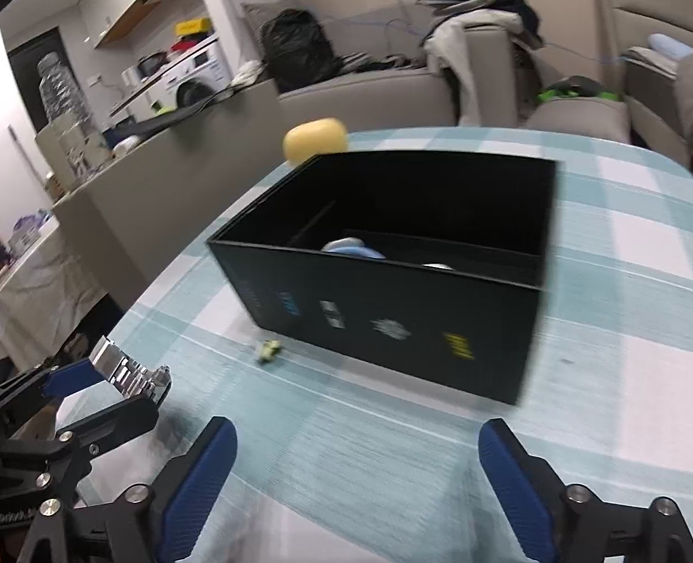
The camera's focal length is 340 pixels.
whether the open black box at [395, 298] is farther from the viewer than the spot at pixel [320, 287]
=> no
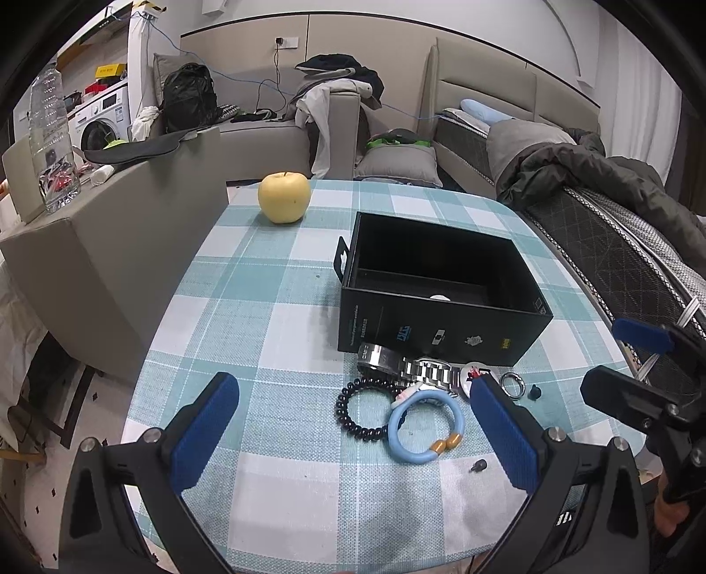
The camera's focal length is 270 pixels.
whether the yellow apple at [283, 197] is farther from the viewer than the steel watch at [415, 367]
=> yes
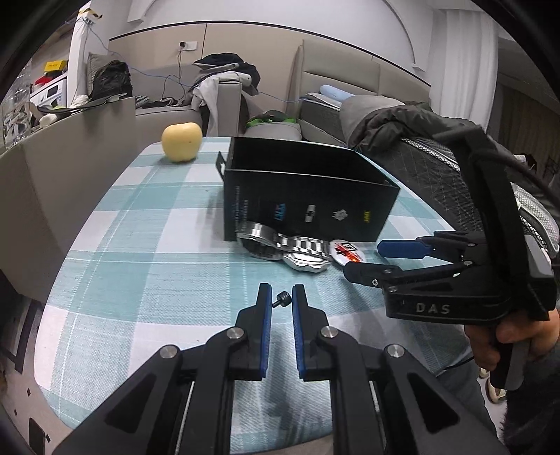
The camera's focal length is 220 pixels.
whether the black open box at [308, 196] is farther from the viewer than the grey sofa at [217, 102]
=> no
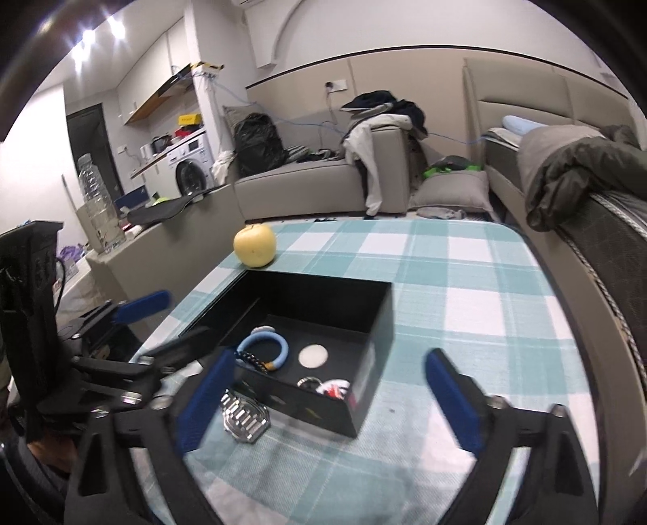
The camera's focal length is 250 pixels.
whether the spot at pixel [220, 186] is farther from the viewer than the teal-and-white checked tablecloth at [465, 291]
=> yes
